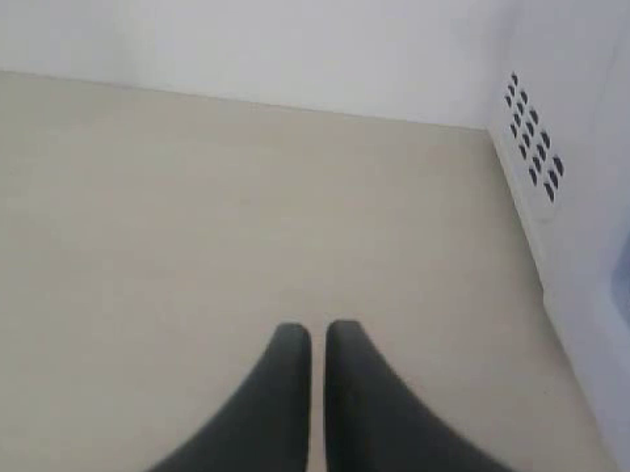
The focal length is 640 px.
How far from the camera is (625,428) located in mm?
295

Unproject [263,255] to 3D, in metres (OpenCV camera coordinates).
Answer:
(-0.034, 0.013, 0.426)

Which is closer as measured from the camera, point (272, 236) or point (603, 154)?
point (603, 154)

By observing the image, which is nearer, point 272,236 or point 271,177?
point 272,236

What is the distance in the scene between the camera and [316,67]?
2.005 ft

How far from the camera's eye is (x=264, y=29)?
597mm

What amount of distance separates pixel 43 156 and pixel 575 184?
392 mm

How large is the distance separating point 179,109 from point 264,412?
56.3cm

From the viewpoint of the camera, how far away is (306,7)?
582 mm

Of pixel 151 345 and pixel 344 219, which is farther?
pixel 344 219

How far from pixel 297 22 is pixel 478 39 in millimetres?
165

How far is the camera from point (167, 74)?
632 millimetres

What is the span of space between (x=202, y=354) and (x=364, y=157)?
0.883ft

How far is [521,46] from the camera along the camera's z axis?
0.521 metres

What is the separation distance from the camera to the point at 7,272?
0.393 m

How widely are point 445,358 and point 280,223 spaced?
0.159 meters

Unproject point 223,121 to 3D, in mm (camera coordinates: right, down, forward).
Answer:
(-85, -107, 599)

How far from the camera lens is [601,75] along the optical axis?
0.355 m

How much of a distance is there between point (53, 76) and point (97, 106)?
8.7cm

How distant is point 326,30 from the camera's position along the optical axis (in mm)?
591

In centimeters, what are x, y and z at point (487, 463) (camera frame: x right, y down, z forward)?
(1.8, 2.4, 7.0)

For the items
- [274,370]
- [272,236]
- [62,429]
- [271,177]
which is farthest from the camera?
[271,177]

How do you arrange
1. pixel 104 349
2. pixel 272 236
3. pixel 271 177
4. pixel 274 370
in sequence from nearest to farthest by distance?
1. pixel 274 370
2. pixel 104 349
3. pixel 272 236
4. pixel 271 177
